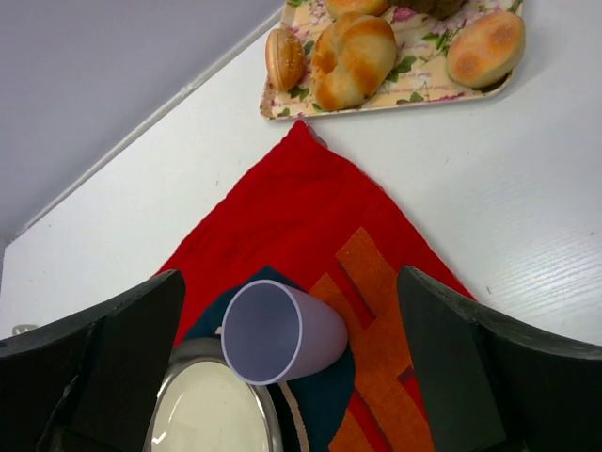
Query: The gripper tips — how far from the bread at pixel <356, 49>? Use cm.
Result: About 31.6 centimetres.
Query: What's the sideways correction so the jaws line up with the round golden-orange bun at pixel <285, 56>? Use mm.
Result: Left: 14 millimetres.
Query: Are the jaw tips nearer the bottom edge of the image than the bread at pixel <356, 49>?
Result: Yes.
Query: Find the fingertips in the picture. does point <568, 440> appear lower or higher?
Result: Lower.
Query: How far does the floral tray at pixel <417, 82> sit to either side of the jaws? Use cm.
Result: Right: 12.6 centimetres.
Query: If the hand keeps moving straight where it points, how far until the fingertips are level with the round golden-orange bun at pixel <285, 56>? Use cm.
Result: About 36.1 centimetres.
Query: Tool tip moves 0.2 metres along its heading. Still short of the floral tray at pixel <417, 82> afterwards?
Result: Yes.
